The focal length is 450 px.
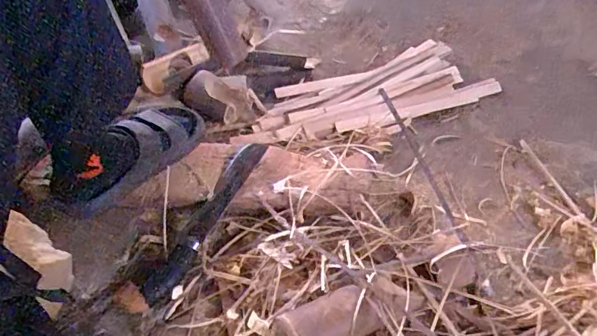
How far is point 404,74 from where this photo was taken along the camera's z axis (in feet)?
3.11

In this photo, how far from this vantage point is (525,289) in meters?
0.69

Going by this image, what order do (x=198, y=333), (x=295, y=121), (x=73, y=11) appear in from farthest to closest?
(x=295, y=121) → (x=73, y=11) → (x=198, y=333)

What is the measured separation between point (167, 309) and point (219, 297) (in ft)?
0.24

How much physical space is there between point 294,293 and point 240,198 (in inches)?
6.95

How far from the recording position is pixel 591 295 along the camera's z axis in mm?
650

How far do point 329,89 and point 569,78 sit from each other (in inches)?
23.29

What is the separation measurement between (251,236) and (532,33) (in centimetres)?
79.9

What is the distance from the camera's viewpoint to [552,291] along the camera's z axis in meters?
0.66

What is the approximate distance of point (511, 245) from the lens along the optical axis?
2.370 ft

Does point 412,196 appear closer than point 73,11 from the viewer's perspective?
No

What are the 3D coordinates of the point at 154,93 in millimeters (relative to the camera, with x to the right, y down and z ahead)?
(-282, -147, 876)

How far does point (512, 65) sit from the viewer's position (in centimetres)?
112.4

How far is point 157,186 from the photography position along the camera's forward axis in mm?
708

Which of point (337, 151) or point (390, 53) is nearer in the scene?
point (337, 151)

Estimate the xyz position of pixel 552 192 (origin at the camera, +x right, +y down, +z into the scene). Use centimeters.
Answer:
(44.9, 4.4, 79.0)

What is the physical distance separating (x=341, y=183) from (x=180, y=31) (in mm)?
508

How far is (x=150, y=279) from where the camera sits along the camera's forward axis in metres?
0.66

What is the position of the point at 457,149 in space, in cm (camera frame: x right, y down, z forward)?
(30.4, -3.5, 85.6)

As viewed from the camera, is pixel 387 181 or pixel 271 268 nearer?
pixel 271 268

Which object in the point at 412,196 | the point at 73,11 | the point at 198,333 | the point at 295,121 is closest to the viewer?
the point at 198,333

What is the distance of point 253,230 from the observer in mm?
696

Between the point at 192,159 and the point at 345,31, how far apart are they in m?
0.52
